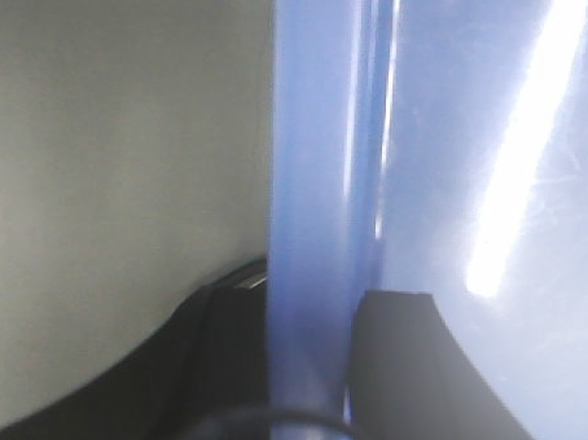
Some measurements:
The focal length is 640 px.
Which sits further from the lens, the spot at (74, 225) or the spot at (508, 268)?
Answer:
spot at (74, 225)
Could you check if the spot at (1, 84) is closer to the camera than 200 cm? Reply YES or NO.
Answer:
YES
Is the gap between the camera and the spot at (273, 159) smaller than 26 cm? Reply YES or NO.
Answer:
YES
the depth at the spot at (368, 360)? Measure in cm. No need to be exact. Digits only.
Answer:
9
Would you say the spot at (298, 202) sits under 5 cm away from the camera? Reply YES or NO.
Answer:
NO
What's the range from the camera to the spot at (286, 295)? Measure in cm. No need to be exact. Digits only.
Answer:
10
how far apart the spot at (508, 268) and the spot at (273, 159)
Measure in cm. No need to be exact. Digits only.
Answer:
8
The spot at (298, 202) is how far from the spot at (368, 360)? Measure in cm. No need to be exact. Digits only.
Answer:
3
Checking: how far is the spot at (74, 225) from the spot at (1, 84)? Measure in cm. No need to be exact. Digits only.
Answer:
23
